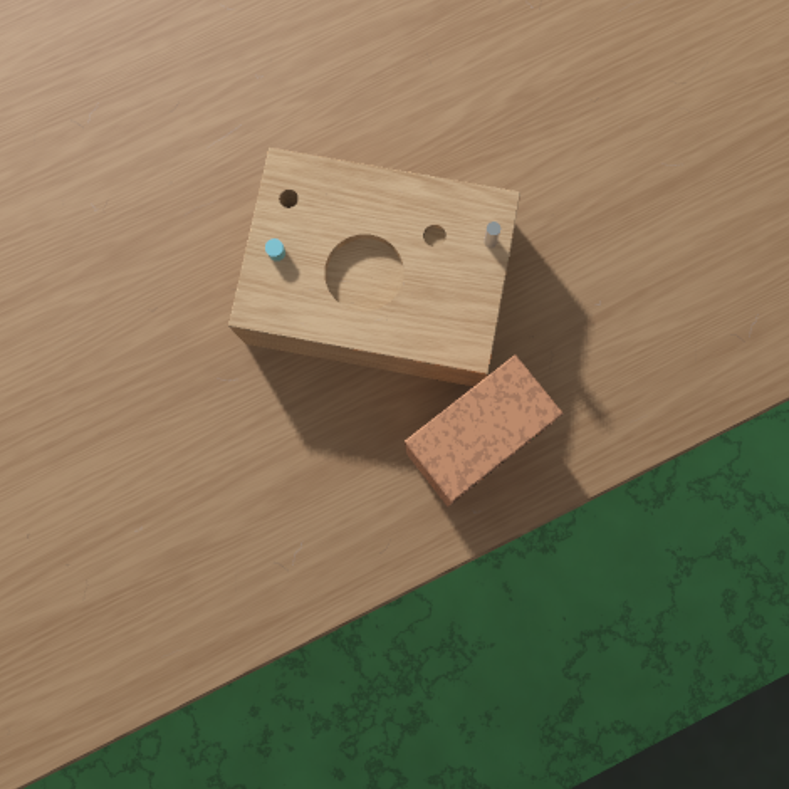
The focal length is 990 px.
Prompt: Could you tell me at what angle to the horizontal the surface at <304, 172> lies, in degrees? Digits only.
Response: 0

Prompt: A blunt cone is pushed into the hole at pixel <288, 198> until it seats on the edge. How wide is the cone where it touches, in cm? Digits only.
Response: 1.2

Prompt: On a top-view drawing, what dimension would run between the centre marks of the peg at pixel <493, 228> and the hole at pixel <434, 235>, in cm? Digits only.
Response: 3.4

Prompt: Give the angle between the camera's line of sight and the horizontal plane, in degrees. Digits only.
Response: 82

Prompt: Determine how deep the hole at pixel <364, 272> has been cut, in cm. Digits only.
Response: 1.0

